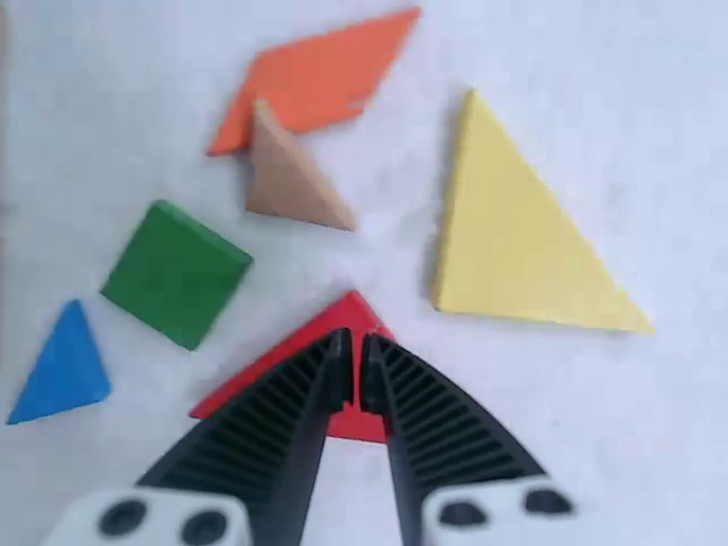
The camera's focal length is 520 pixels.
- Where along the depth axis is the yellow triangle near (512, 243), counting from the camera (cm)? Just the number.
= 15.5
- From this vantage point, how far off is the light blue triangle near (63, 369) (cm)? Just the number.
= 16.9
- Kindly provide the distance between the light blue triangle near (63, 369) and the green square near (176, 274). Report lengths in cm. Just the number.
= 5.2
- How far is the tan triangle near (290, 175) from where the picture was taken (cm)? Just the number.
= 15.5
